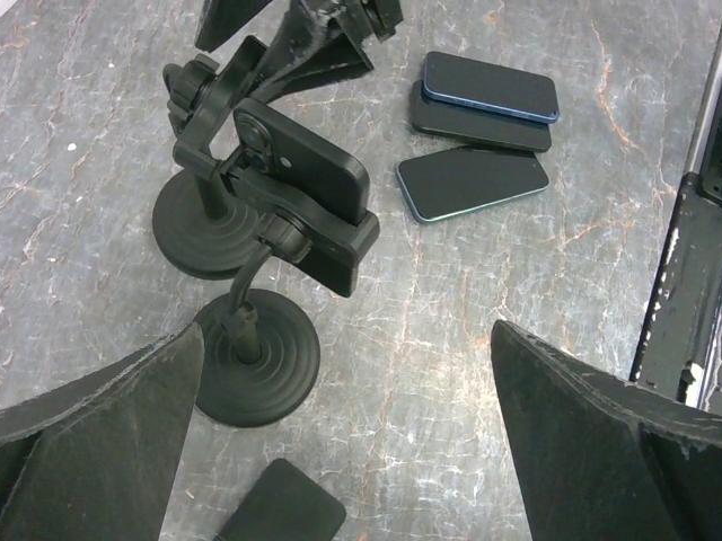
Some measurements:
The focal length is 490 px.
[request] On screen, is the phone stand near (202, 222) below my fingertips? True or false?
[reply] false
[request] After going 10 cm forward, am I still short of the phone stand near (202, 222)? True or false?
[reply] true
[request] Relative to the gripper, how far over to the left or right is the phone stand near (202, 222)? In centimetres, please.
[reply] 12.8 cm left
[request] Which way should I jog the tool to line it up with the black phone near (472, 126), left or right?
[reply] right
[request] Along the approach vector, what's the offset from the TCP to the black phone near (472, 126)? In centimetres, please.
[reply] around 34.6 cm
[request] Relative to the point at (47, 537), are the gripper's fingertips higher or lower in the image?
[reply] higher
